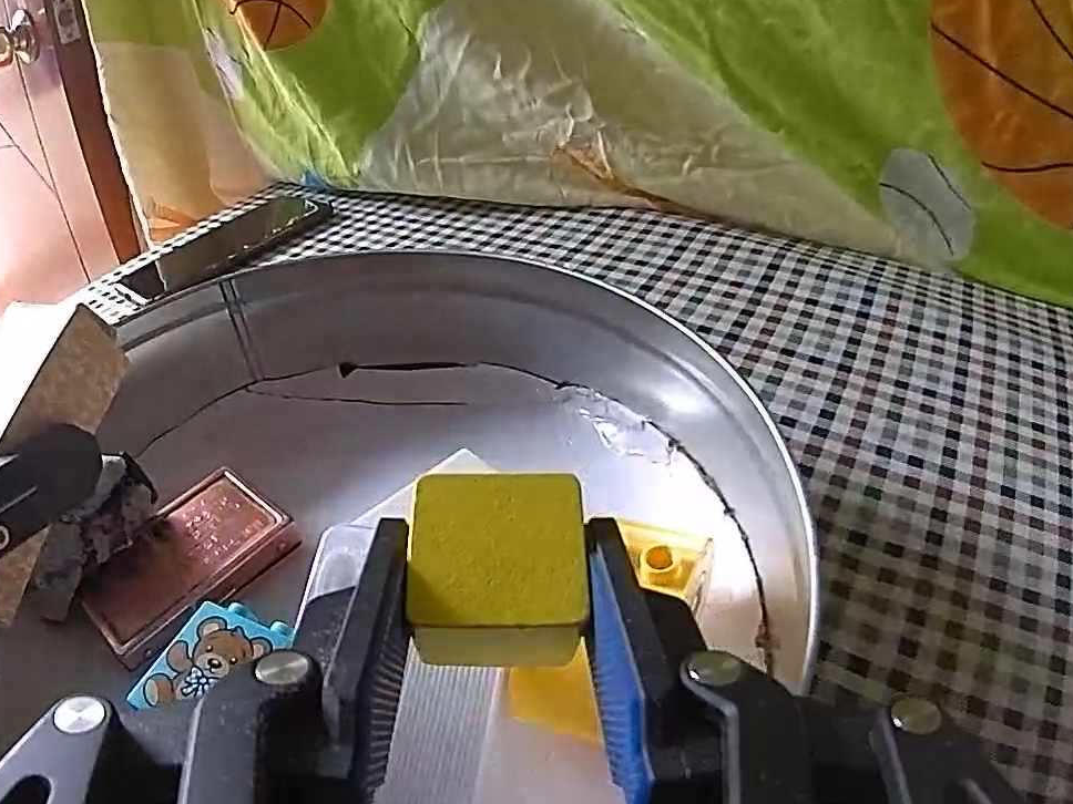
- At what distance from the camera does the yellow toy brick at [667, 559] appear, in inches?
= 5.9
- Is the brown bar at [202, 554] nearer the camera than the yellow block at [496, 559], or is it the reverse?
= yellow block
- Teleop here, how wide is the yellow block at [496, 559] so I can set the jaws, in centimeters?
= 2.8
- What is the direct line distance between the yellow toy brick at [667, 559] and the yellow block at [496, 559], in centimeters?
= 6.3
